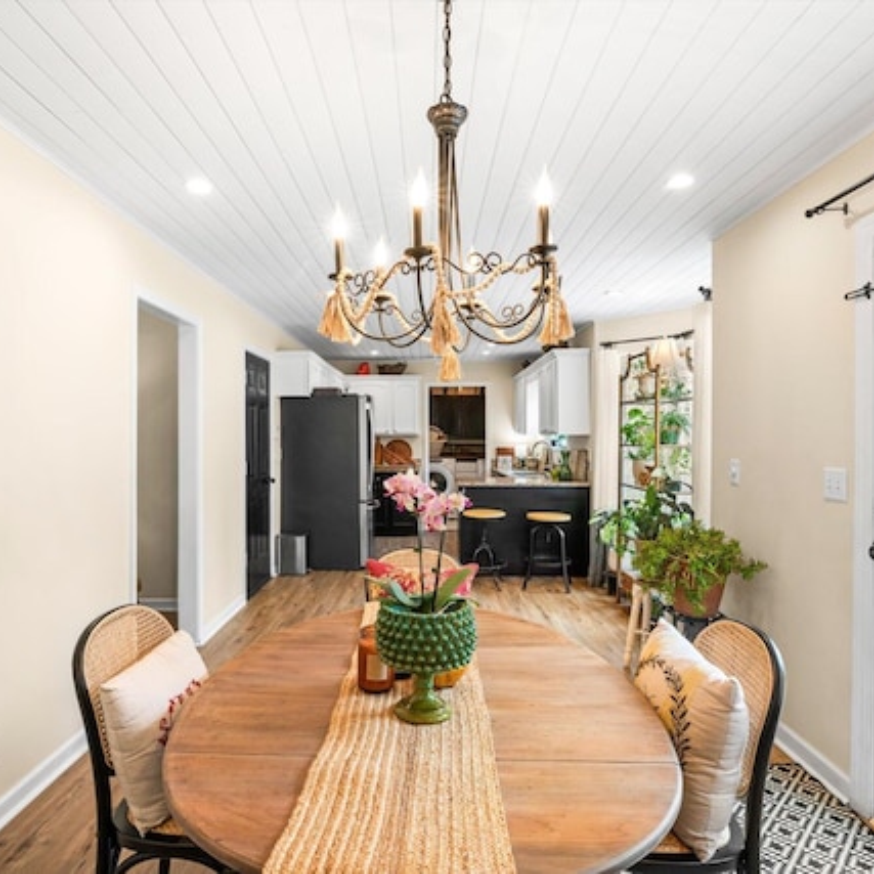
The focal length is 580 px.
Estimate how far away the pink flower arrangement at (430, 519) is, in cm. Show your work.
Endpoints: (416, 473), (416, 611)
Physical span: about 31.0 cm
Span in the image = 611 - 473 = 138 px
Depth = focal length * physical span / span in the image = 580 * 31.0 / 138 = 130.3 cm
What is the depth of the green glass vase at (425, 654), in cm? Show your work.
Endpoints: (422, 611), (422, 725)
Physical span: about 23.6 cm
Span in the image = 725 - 611 = 114 px
Depth = focal length * physical span / span in the image = 580 * 23.6 / 114 = 120.1 cm
